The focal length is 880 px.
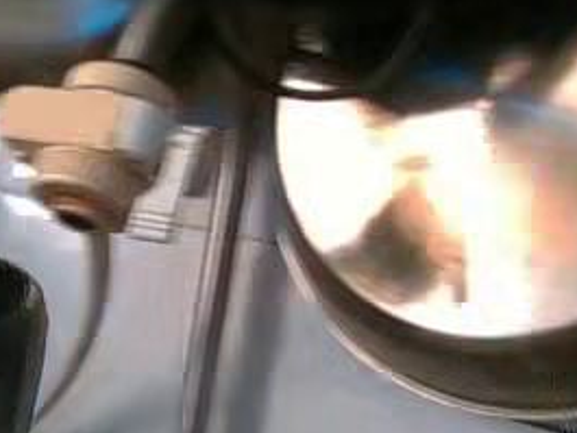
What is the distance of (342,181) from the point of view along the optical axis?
0.411 metres

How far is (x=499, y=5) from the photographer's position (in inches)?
13.90

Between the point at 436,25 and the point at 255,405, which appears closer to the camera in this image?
the point at 436,25

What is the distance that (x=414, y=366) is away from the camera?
1.365 feet

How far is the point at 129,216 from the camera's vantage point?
0.986 ft

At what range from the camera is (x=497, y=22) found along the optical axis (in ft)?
1.188

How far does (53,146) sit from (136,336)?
221mm

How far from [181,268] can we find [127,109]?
0.212 m

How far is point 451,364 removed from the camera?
39.8 centimetres

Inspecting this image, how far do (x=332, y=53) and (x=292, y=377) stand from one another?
0.579 ft

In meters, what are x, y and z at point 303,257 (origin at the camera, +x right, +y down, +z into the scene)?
(0.007, 0.021, 0.444)

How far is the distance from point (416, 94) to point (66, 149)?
0.168 meters

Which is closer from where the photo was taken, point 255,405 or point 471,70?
point 471,70

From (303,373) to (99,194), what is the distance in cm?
21.3

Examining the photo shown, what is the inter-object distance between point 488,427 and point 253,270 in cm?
14.8

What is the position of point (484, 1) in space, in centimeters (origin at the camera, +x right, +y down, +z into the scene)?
(7.6, -8.4, 34.8)

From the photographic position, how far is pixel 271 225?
475 mm

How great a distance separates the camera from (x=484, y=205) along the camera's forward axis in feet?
1.234

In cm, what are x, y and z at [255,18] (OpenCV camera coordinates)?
(-1.5, -8.6, 38.4)

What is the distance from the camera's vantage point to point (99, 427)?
1.627 feet
